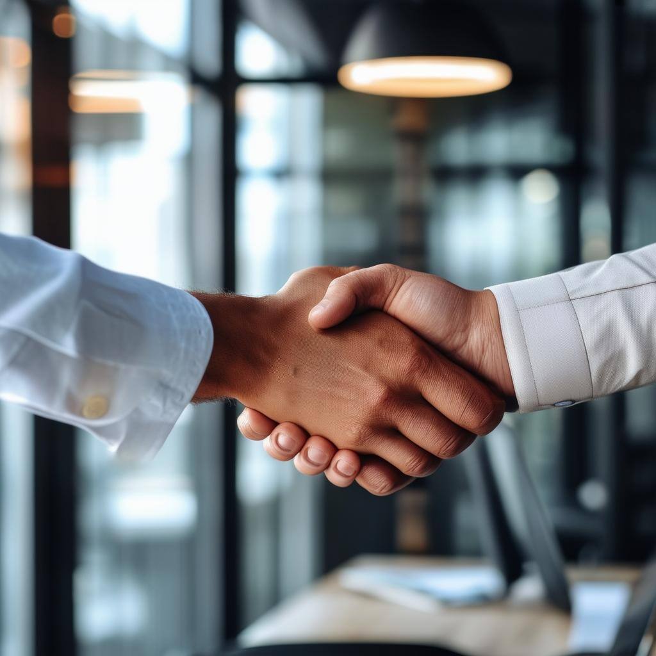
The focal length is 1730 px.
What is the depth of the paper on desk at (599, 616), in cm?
116.4
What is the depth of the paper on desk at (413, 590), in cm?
122.3
